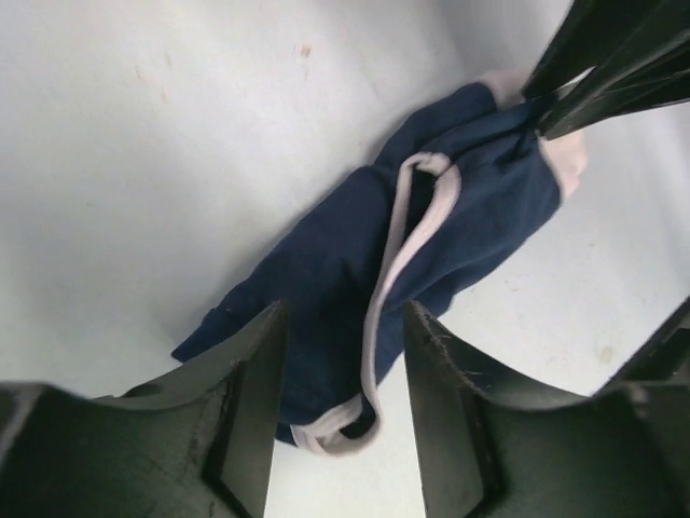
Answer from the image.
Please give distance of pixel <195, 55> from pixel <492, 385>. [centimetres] The Euclidean distance from pixel <195, 55> to pixel <492, 385> measures 16.5 cm.
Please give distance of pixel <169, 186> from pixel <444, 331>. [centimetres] The Euclidean distance from pixel <169, 186> to pixel <444, 331> measures 11.8 cm.
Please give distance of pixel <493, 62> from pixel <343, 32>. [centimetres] The Euclidean distance from pixel <493, 62> to pixel <343, 32> measures 9.4 cm.
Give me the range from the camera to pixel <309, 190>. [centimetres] Along the camera's viewing axis, pixel <309, 190> is 18.8 cm out.
